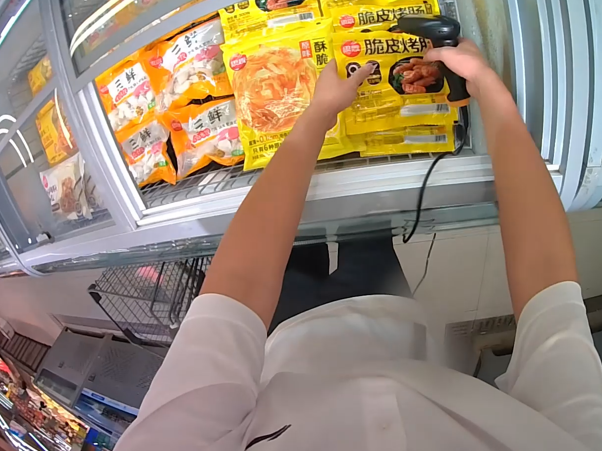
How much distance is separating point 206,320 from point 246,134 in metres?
0.47

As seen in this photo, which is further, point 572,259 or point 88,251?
point 88,251

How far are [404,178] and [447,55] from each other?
0.19m

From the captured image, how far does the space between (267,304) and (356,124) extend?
32.6 centimetres

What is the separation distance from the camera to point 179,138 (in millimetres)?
795

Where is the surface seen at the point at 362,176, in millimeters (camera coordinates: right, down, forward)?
(82, -66, 395)

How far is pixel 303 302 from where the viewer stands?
57.6 cm

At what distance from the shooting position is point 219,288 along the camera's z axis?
0.887ft

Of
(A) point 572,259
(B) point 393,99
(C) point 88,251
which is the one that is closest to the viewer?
(A) point 572,259

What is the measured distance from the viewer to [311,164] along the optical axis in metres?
0.36

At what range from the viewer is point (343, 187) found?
1.296 feet

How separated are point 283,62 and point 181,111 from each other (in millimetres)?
374

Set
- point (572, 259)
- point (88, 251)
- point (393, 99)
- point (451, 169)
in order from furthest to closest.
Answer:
1. point (88, 251)
2. point (393, 99)
3. point (451, 169)
4. point (572, 259)

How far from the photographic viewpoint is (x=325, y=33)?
0.50 metres

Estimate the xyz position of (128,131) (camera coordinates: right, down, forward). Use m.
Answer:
(-0.563, -0.310, 0.839)

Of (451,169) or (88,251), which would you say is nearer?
(451,169)

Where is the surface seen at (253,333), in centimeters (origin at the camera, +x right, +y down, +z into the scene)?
(-4.0, 8.7, 23.5)

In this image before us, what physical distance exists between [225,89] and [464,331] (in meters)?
1.98

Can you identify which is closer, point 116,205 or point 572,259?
point 572,259

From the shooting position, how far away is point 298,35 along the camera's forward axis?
51.0 centimetres

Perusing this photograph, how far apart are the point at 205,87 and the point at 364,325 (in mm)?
707

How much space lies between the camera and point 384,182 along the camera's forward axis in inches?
14.93

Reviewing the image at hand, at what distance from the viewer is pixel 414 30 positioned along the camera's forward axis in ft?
1.24
